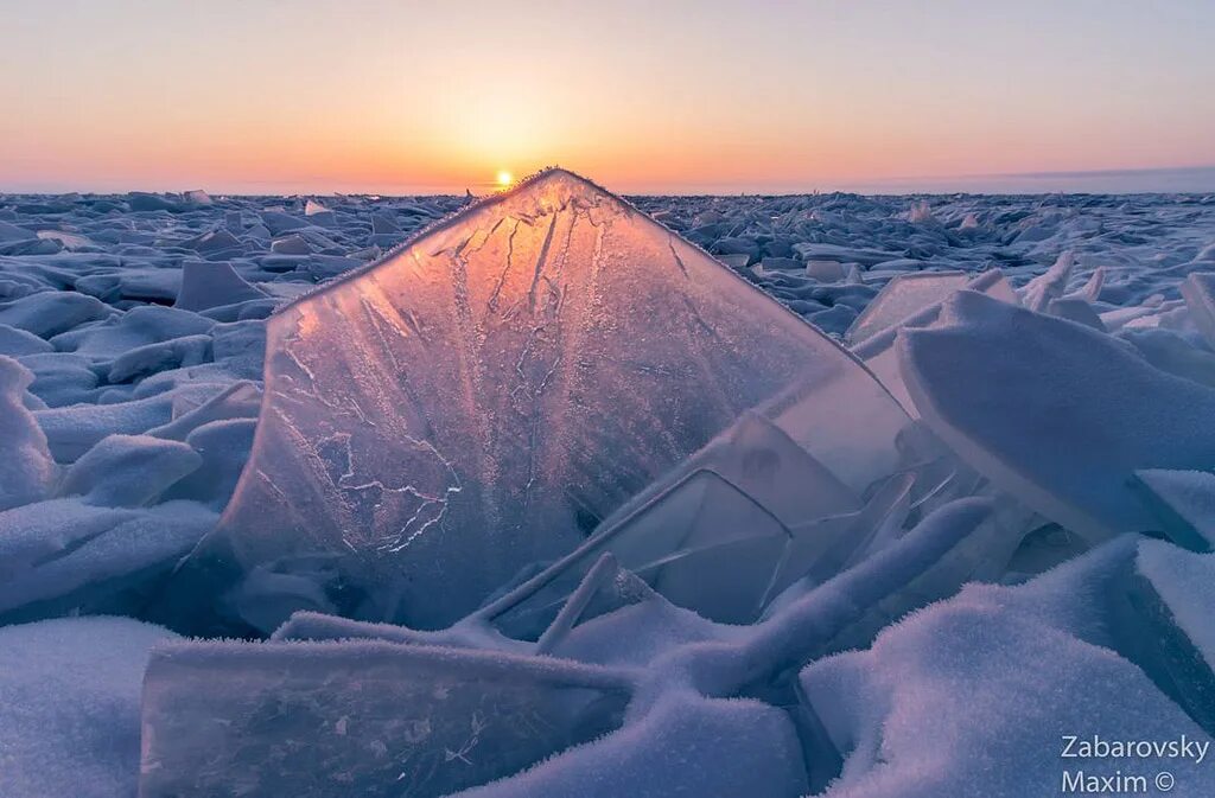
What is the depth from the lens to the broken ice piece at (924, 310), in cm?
132.0
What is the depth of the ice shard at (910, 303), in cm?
179.6
